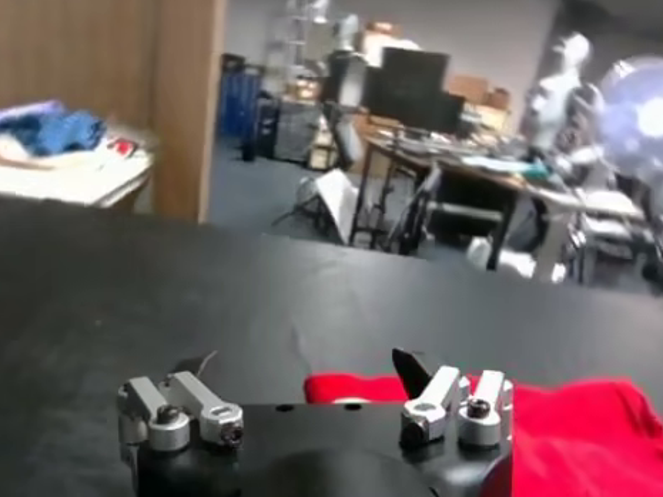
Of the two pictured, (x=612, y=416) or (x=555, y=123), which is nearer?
(x=612, y=416)

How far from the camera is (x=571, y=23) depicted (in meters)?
6.211

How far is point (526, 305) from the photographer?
1.902 feet

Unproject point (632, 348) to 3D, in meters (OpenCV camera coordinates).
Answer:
(0.320, 0.107, 0.526)

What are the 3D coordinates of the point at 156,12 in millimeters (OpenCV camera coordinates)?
(-492, -663, 1268)

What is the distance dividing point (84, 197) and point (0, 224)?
8.19 inches

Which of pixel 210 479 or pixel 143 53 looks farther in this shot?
pixel 143 53

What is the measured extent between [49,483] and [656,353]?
571mm

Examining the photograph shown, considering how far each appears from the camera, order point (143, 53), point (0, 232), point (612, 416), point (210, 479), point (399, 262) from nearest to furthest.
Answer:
point (210, 479)
point (612, 416)
point (0, 232)
point (399, 262)
point (143, 53)

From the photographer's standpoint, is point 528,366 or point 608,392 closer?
point 608,392

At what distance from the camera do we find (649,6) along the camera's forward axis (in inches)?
237.18

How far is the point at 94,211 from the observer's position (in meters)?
0.581

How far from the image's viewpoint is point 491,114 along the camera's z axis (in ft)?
21.198

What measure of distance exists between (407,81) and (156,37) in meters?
1.261

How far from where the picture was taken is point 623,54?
6.220m

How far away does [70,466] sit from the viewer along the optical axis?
22.4 cm

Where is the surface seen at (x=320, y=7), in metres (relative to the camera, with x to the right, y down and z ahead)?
(-0.172, -3.422, 6.647)

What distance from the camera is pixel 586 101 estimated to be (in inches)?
104.88

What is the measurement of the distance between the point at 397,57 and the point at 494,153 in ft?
4.060

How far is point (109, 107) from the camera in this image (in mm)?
1303

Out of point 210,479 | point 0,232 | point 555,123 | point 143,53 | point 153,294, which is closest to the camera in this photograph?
point 210,479

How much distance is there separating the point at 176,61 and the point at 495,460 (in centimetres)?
121.4

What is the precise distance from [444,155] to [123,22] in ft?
5.928
